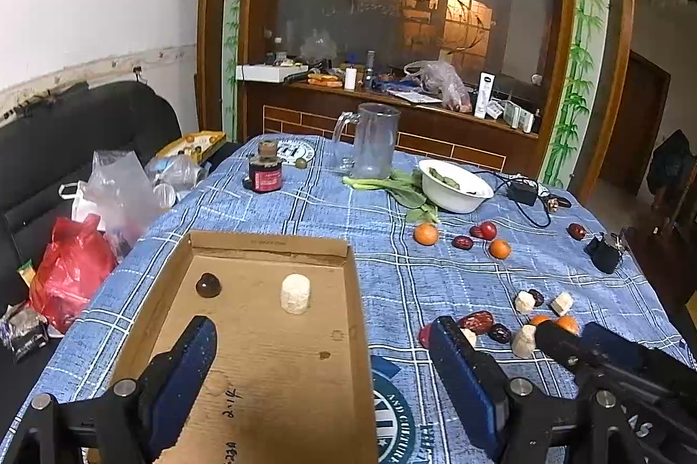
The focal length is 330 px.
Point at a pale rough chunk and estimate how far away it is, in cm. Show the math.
Location: (297, 285)
Edge pixels: (293, 313), (297, 273)
Span in pixels = √((297 − 293)² + (313 − 273)²) = 40 px
Actual span ≈ 4.3 cm
Distance = focal length × actual span / span in pixels = 330 × 4.3 / 40 = 35.5 cm
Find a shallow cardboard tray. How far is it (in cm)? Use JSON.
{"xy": [276, 437], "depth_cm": 21.8}
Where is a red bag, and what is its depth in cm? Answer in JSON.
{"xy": [76, 263], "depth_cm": 56.2}
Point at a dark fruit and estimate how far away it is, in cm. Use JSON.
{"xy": [499, 332], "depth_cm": 31.3}
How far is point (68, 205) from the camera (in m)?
0.788
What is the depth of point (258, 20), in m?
1.163
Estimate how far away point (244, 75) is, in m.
1.178
